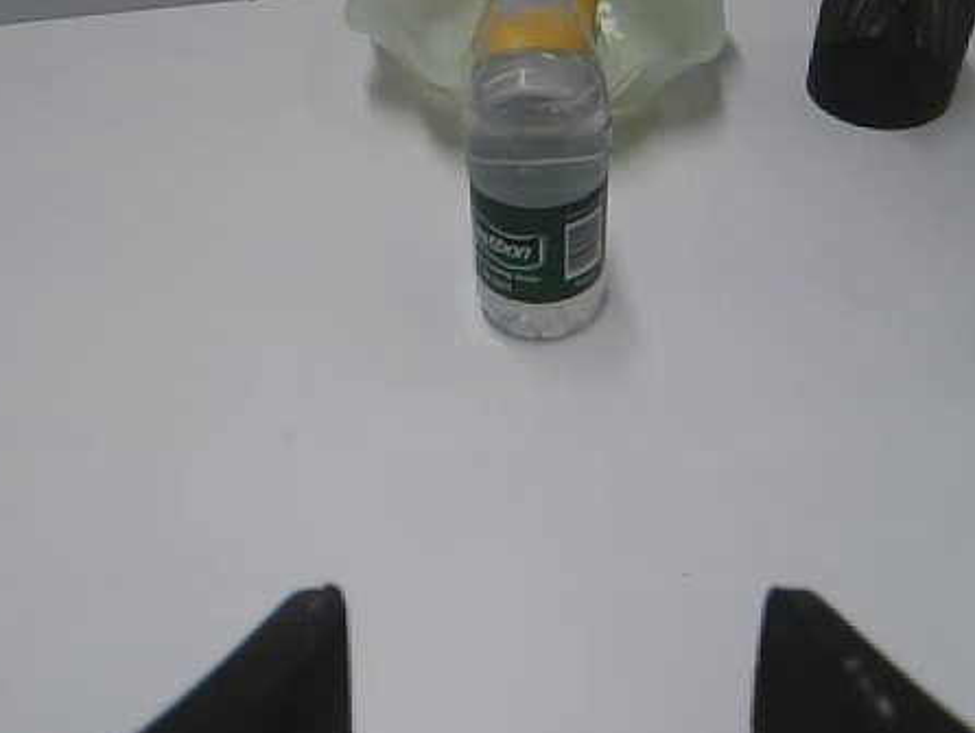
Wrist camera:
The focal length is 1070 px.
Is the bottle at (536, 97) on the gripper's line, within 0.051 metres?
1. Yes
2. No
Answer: 1
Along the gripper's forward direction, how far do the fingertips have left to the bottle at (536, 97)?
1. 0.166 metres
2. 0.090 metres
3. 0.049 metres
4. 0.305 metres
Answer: 4
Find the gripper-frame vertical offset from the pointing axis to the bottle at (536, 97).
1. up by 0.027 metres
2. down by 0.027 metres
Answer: 1
